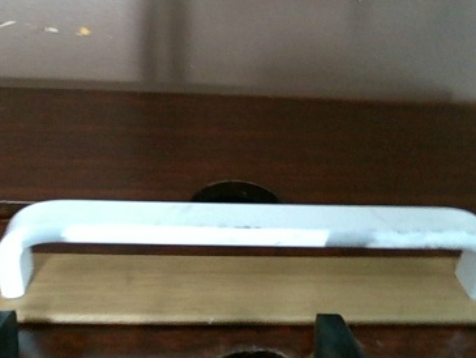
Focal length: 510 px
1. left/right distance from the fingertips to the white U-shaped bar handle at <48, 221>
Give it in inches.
left 1.4
